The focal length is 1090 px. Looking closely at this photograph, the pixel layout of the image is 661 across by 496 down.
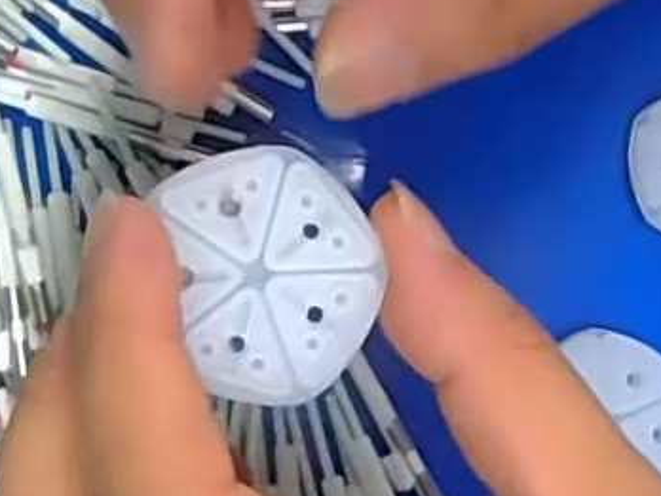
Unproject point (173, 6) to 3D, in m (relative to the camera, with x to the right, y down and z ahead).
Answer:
(-0.024, -0.037, 0.164)

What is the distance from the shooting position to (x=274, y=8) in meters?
0.261

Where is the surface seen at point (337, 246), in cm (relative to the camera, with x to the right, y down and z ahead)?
(0.1, -0.1, 16.8)

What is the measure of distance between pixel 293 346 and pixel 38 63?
121mm

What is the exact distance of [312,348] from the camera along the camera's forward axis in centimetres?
16.6

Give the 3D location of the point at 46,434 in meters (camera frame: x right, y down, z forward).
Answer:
(-0.042, 0.027, 0.157)

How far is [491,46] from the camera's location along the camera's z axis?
165 millimetres

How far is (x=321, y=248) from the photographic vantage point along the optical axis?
0.167 metres

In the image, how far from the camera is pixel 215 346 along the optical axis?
0.165 metres

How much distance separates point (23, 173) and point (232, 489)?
12.9 cm

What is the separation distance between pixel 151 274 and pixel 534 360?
0.190 ft

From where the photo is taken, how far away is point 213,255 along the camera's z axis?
6.55 inches

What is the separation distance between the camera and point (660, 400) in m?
0.254

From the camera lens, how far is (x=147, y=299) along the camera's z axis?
5.89 inches

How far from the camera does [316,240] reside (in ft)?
0.551
